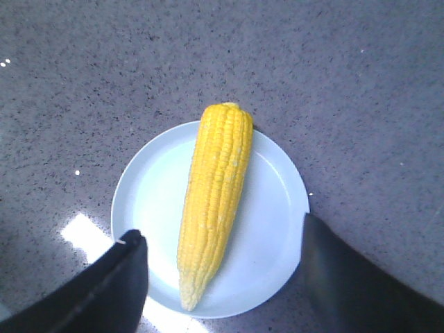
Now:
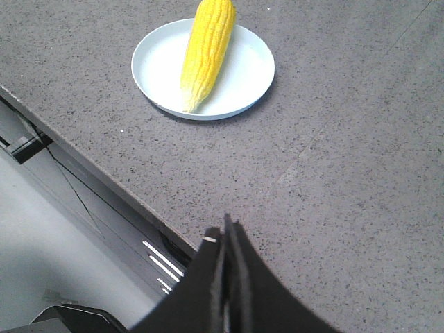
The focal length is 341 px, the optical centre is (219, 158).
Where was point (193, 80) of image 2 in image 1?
[194, 267]
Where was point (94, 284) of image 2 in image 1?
hidden
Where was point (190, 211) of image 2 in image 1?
out of view
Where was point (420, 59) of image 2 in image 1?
out of view
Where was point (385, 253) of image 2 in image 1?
out of view
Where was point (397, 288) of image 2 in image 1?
out of view
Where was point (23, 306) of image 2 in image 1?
hidden
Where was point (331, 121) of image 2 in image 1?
hidden
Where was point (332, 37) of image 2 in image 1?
[392, 130]
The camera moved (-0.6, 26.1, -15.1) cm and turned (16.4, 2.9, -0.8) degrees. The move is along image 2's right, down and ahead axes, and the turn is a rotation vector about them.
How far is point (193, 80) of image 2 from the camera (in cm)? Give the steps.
In image 1: (194, 267)
Lens distortion: small
Corrected for the turn = (194, 267) rotated by (-16.4, -2.9, 0.8) degrees = (169, 390)
Parallax in y = 390 − 80 = 310 px
Pixels from centre = 390 − 158 = 232 px
Depth = (focal length × move down − pixels from centre × move ahead) / parallax = (341 × 26.1 − 232 × (-15.1)) / 310 = (8900.1 − (-3503.2)) / 310 = 12403.3 / 310 = 40.0 cm
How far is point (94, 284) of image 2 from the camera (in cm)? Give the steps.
In image 1: hidden, so can't triangulate
Depth by eye ≈ 109.8 cm
